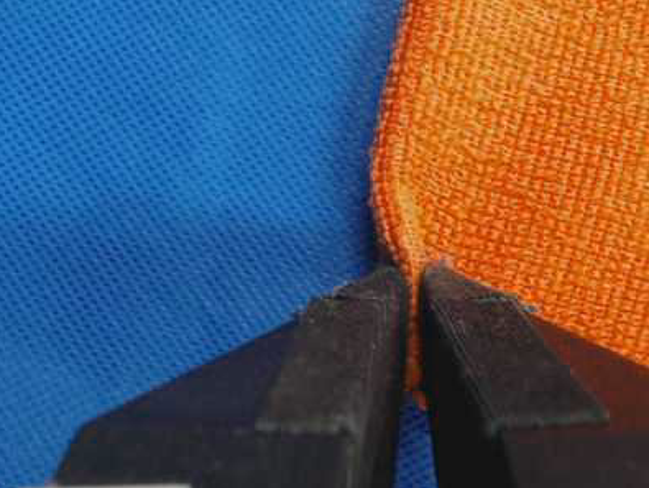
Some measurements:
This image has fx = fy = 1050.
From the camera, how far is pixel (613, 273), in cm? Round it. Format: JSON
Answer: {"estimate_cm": 16}
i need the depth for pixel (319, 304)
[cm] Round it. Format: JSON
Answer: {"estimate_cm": 14}
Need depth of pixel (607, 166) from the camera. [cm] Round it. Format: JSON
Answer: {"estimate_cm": 16}
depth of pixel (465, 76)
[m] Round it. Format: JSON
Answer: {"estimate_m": 0.17}
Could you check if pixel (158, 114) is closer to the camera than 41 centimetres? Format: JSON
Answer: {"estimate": true}
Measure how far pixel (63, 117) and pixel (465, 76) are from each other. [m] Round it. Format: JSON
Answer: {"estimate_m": 0.07}
